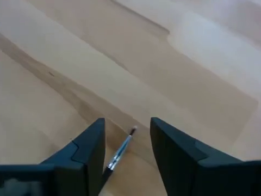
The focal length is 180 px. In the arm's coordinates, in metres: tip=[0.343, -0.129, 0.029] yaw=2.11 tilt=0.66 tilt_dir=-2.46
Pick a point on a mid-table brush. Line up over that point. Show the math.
Mid-table brush: pixel (118, 155)
Where the gripper would land: (132, 132)
Error right in the image ≈ -0.011 m
Error up in the image ≈ -0.018 m
Image right, in the arm's axes = (cos(yaw), sin(yaw)) = (cos(2.11), sin(2.11)) = (-0.513, 0.858)
Image up, in the arm's axes = (-sin(yaw), cos(yaw)) = (-0.858, -0.513)
Move = error right × image right + error up × image up = -0.011 × (-0.513, 0.858) + (-0.018) × (-0.858, -0.513) = (0.021, 0.000) m
Target = tip + move = (0.343, -0.129) + (0.021, 0.000) = (0.364, -0.129) m
Length of the move = √(0.021² + 0.000²) = 0.021 m
Lined up to begin with (within 0.02 m)? 0.021 ≥ 0.02, so no
